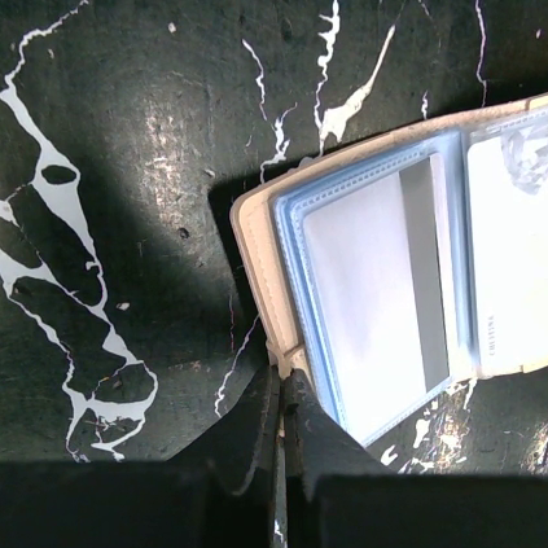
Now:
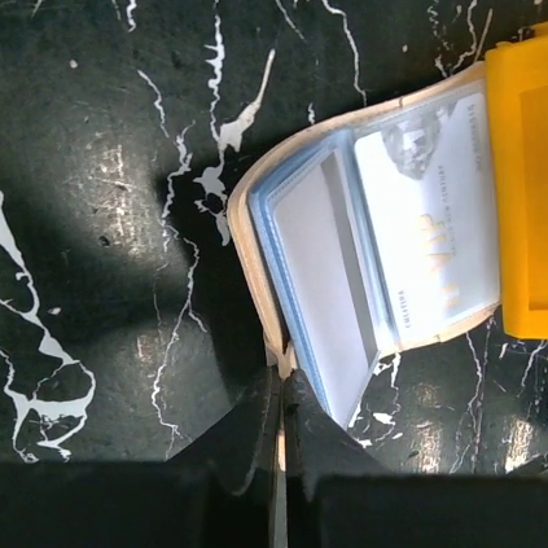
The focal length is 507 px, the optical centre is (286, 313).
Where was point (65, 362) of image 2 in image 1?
[128, 361]
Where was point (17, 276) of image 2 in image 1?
[87, 265]
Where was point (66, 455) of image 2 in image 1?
[119, 459]
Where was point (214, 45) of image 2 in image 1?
[329, 16]
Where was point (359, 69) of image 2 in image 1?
[484, 55]
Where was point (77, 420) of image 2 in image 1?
[134, 423]
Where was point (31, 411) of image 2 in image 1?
[88, 411]
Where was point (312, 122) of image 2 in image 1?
[424, 115]
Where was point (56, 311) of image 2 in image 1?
[124, 306]
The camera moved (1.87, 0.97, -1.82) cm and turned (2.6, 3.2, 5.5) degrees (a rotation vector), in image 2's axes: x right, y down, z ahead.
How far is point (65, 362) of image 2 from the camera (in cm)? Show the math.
In image 1: (128, 361)
Lens distortion: small
Corrected for the turn = (128, 361) rotated by (-2.6, -3.2, -5.5) degrees = (102, 402)
Disparity in y = 402 - 362 = 40 px
Pixels from centre = 402 - 313 = 89 px
Depth = (focal length · move down - pixels from centre · move ahead) / disparity = (507 · 0.97 - 89 · (-1.82)) / 40 = (491.79 - (-161.98)) / 40 = 653.77 / 40 = 16.3 cm
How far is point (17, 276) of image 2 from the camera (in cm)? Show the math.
In image 1: (87, 265)
Lens distortion: small
Corrected for the turn = (87, 265) rotated by (-2.6, -3.2, -5.5) degrees = (51, 308)
Disparity in x = 51 - 17 = 34 px
Pixels from centre = 51 - 286 = -235 px
Depth = (focal length · move right - pixels from centre · move ahead) / disparity = (507 · 1.87 - (-235) · (-1.82)) / 34 = (948.09 - 427.7) / 34 = 520.39 / 34 = 15.3 cm
